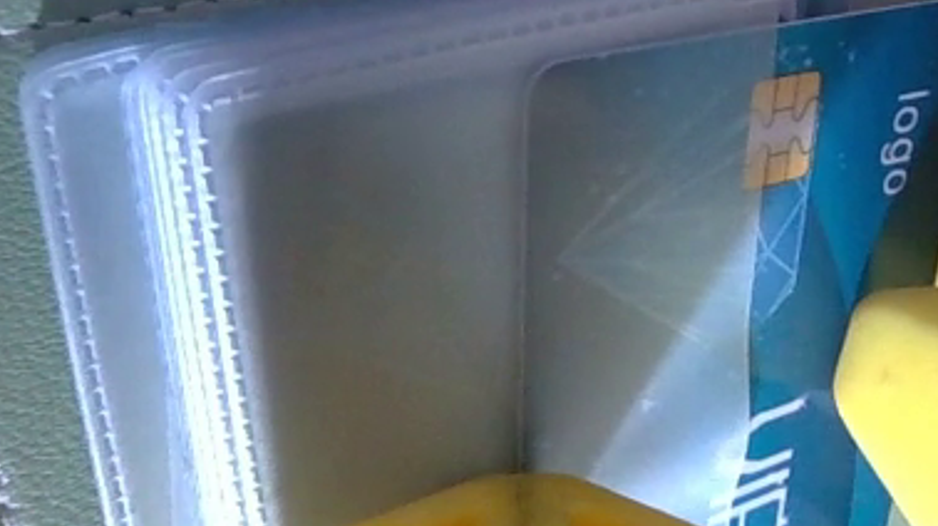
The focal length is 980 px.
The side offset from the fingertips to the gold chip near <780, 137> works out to 1.0 inches right.
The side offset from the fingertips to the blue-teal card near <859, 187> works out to 1.4 inches right.
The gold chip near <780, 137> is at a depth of 3.7 inches.
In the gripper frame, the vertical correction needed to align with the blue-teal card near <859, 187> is 0.8 inches up.
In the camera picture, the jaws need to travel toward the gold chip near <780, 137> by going up.
